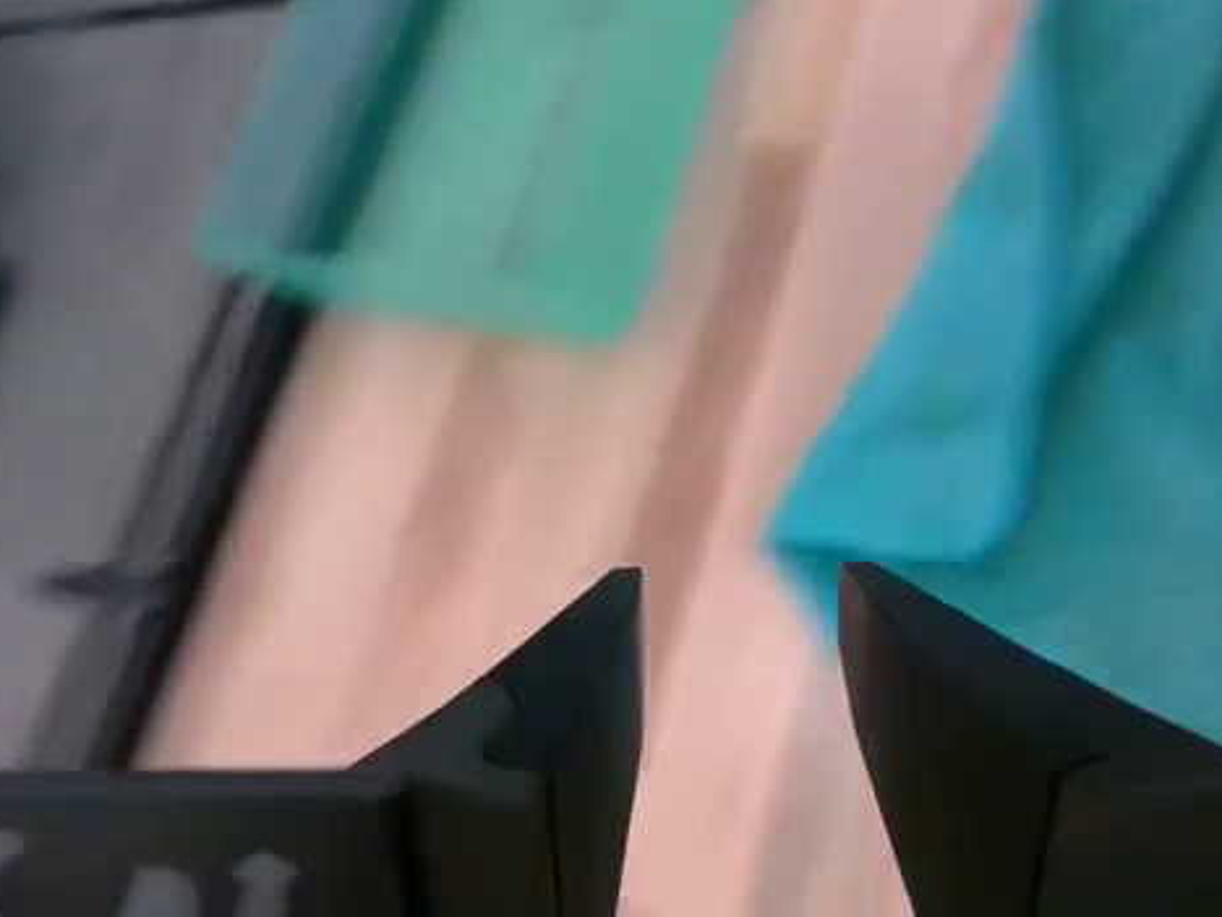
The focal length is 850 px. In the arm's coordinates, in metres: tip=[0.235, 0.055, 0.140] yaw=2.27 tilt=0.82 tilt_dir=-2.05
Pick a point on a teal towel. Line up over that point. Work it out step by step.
Teal towel: at (1152, 448)
Spot straight below the gripper: (899, 713)
Gap right in the picture ~ 0.076 m
Gap up in the picture ~ 0.065 m
Picture right, in the arm's axes = (cos(yaw), sin(yaw)) = (cos(2.27), sin(2.27)) = (-0.644, 0.765)
Picture up, in the arm's axes = (-sin(yaw), cos(yaw)) = (-0.765, -0.644)
Move = gap right * picture right + gap up * picture up = 0.076 * (-0.644, 0.765) + 0.065 * (-0.765, -0.644) = (-0.099, 0.016) m
New position = tip + move = (0.235, 0.055) + (-0.099, 0.016) = (0.136, 0.071) m
Distance to move = sqrt((-0.099)**2 + 0.016**2) = 0.100 m
Lined up already (within 0.02 m)? 0.100 >= 0.02, so no
